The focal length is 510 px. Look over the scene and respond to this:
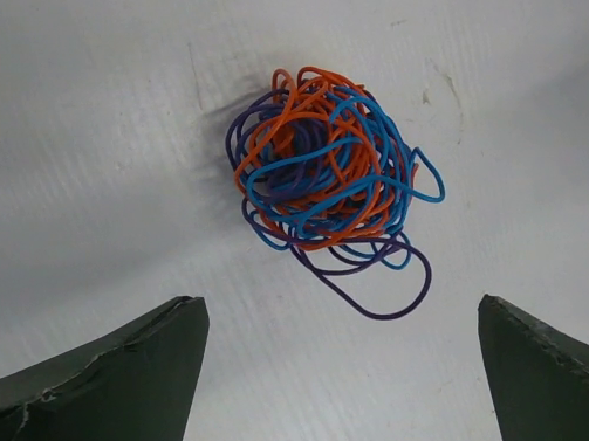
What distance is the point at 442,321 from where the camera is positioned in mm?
269

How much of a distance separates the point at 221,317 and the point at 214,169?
2.54 inches

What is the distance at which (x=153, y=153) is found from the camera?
20.3 centimetres

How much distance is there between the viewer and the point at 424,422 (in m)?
0.277

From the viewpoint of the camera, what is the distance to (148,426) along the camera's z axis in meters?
0.108

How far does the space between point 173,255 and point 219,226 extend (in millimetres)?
22

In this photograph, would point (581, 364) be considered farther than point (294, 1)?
No

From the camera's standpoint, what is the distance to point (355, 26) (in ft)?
0.733

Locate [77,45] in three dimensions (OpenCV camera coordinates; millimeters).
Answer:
(-76, -62, 188)

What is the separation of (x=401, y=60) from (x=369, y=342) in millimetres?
139

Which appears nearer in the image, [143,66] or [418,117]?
[143,66]

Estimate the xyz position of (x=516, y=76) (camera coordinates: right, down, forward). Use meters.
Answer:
(0.119, -0.077, 0.260)

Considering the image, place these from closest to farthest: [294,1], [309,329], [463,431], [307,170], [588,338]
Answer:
[307,170] → [294,1] → [309,329] → [463,431] → [588,338]

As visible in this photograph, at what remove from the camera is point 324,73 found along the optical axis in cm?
19.5

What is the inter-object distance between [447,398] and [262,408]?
0.113 meters

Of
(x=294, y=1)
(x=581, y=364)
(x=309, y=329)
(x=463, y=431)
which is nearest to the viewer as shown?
(x=581, y=364)

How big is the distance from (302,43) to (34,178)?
0.382ft

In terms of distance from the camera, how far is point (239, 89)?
0.210m

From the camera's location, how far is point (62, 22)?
0.185 metres

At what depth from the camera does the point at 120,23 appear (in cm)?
19.1

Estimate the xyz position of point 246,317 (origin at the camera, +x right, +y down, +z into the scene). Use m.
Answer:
(-0.021, 0.044, 0.227)

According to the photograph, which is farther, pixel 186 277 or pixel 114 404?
pixel 186 277

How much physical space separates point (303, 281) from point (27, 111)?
0.127m
